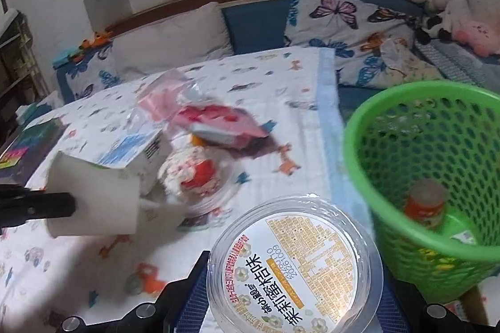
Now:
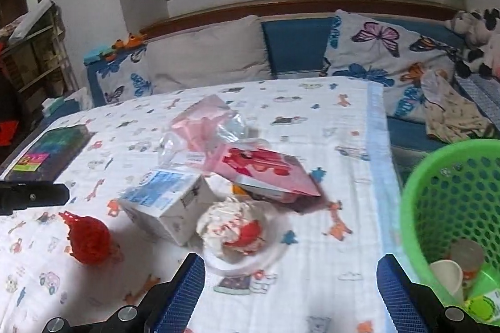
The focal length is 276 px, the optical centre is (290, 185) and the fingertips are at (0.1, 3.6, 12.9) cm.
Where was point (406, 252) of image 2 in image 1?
[352, 180]
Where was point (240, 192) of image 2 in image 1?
[196, 141]
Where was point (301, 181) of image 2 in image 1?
[249, 125]
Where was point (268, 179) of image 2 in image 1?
[219, 125]
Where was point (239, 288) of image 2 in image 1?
[198, 224]
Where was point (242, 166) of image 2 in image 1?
[195, 116]
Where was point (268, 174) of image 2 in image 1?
[219, 121]
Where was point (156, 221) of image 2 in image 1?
[122, 173]
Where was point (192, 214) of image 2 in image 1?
[154, 165]
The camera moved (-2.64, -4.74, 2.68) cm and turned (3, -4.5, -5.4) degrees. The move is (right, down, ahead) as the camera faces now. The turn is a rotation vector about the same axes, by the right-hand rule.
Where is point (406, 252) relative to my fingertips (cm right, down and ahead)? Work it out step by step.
Match in image 1: (352, 180)
Lens distortion: too large to triangulate
Depth by eye ≈ 21.8 cm
Right of the camera ≈ 10.0 cm
Down from the camera ≈ 5.7 cm
From the fingertips = (right, down, depth) - fingertips = (10.0, 5.7, 21.8) - (0.1, 3.6, 12.9) = (9.9, 2.1, 8.9) cm
Would closing now pinch that exact spot? no
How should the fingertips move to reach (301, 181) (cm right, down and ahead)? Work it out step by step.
Match in image 1: (249, 125)
Lens distortion: small
Corrected for the turn = (249, 125) rotated by (-3, 4.5, 5.4) degrees = (276, 138)
Shift in y = 138 - 181 = -43 px
Pixels from centre = 138 - 185 = -47 px
Depth = (focal length * move down - pixels from centre * move ahead) / shift = (276 * (-4.74) - (-47) * 2.68) / (-43) = (-1308.24 - (-125.96)) / (-43) = -1182.28 / (-43) = 27.5 cm
Right of the camera = (x - centre x) * depth / focal length = (301 - 290) * 27.5 / 276 = 1.1 cm
Down from the camera = (y - centre y) * depth / focal length = (181 - 185) * 27.5 / 276 = -0.4 cm
From the fingertips = (right, down, depth) - fingertips = (1.1, -0.4, 27.5) - (0.1, 3.6, 12.9) = (1.0, -4.0, 14.6) cm
Would closing now pinch that exact spot? no
